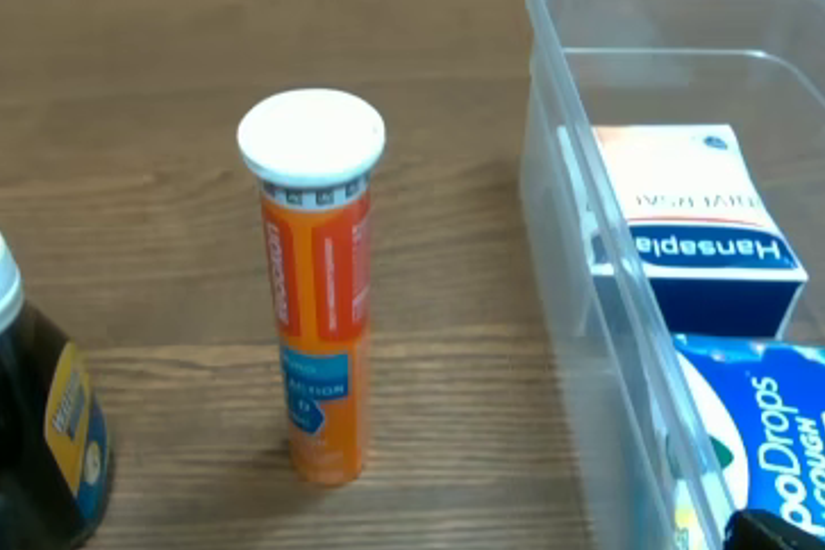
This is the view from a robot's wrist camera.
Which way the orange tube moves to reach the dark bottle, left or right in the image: left.
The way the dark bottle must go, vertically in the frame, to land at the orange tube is up.
